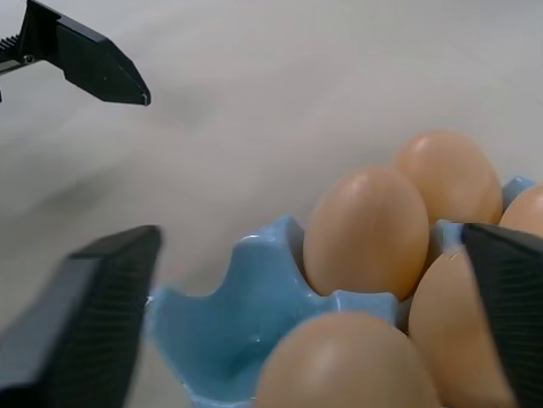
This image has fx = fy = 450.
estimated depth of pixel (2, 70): 0.210 m
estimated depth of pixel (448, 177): 0.155 m
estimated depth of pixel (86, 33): 0.211 m
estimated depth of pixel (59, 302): 0.066 m
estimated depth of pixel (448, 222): 0.150 m
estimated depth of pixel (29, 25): 0.214 m
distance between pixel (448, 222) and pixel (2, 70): 0.204 m
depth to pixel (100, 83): 0.219 m
